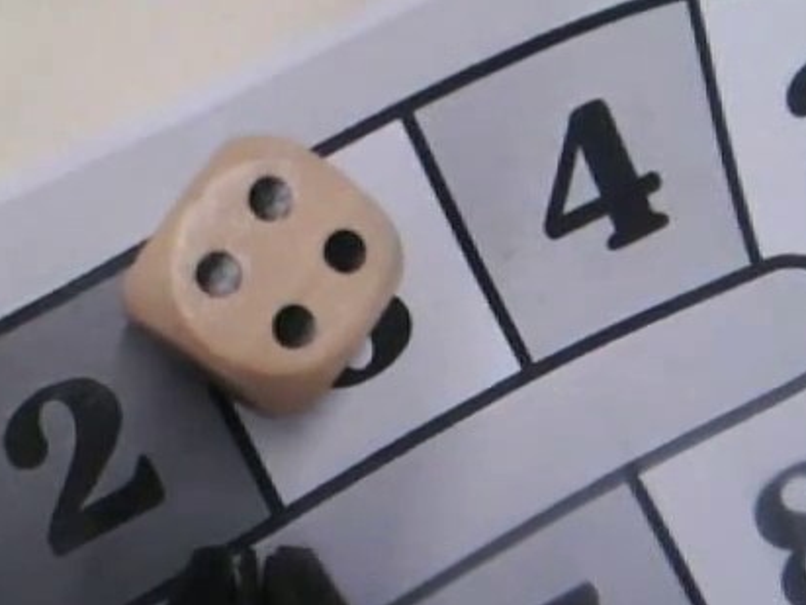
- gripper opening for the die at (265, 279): 28 mm.
